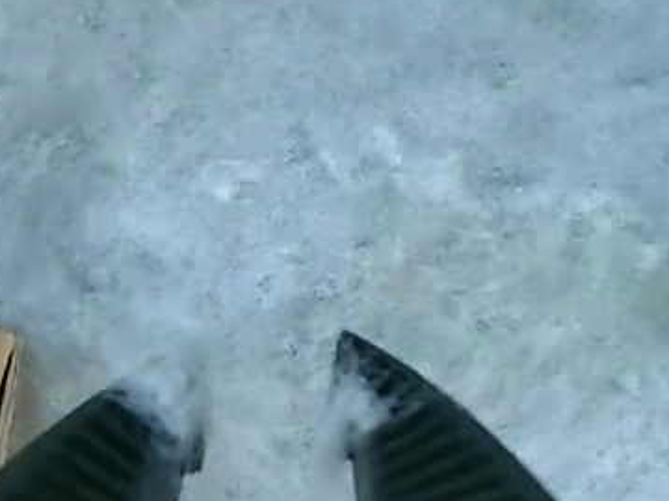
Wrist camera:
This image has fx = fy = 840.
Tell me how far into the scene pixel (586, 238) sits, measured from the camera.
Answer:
Around 155 millimetres.
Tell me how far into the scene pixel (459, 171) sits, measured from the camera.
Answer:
Around 144 millimetres.
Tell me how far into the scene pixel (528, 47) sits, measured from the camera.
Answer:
Around 133 millimetres.
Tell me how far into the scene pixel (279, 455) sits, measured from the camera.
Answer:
Around 178 millimetres.
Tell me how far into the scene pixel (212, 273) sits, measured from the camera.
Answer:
Around 150 millimetres.
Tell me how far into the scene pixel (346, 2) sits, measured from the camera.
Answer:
Around 125 millimetres.
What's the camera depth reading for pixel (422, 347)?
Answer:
Somewhere near 166 millimetres.
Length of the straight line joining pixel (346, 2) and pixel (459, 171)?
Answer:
About 36 millimetres apart.
